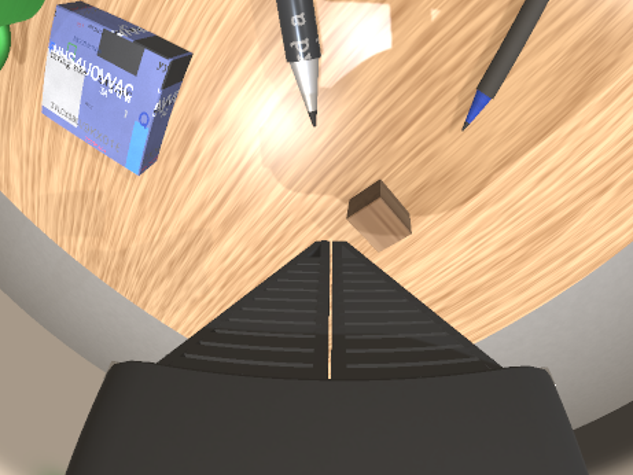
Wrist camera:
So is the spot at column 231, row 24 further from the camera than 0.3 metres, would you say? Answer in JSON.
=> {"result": false}
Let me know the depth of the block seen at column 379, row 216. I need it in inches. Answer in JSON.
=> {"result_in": 6.6}
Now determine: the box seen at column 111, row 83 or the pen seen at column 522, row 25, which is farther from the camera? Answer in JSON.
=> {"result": "box"}
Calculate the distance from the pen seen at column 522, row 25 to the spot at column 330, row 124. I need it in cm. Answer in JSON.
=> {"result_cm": 10.8}
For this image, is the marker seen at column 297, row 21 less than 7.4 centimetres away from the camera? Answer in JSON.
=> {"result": false}
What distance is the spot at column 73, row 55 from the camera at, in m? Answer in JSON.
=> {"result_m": 0.131}
